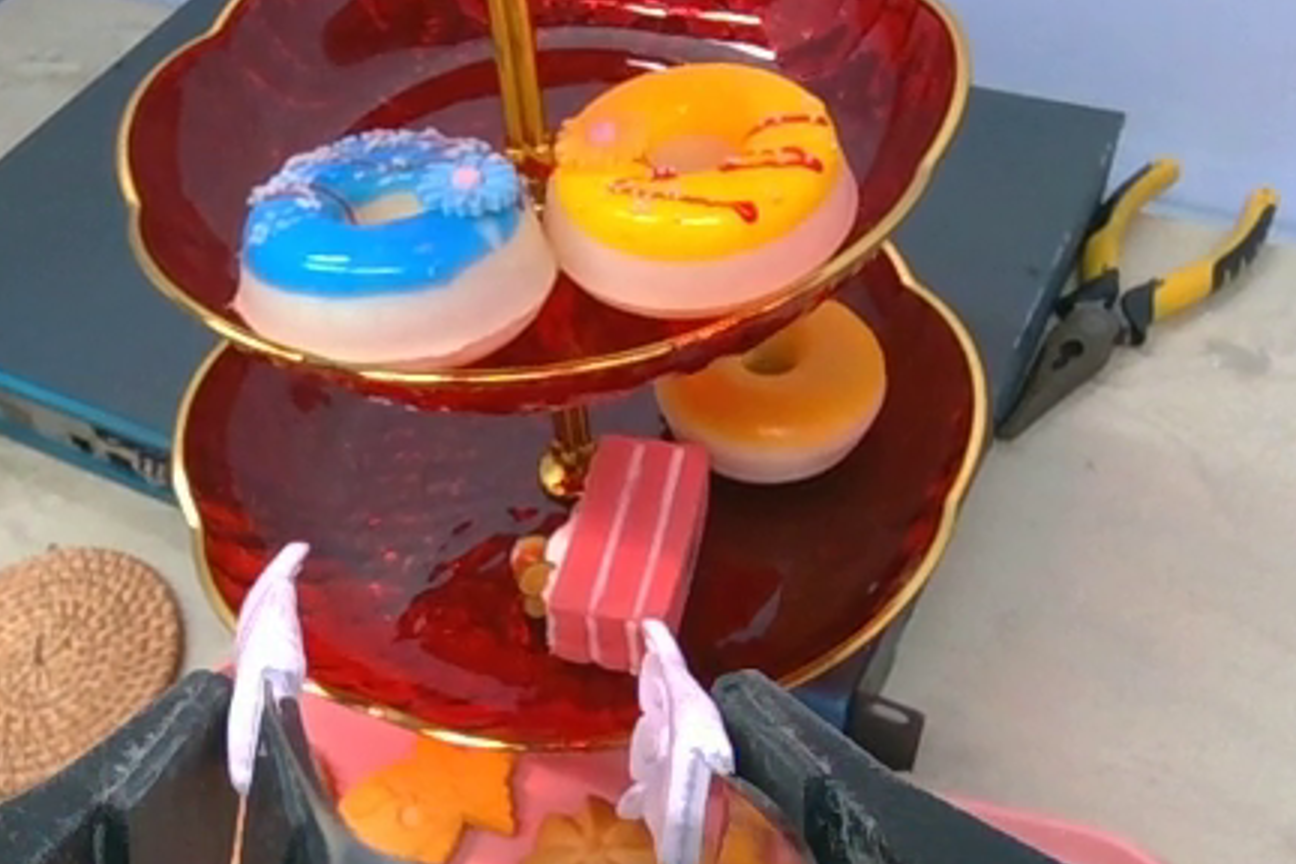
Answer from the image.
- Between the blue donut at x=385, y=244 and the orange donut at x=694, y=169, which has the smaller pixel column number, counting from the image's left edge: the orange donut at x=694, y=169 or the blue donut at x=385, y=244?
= the blue donut
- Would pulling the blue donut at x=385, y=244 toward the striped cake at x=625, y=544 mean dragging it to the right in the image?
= yes
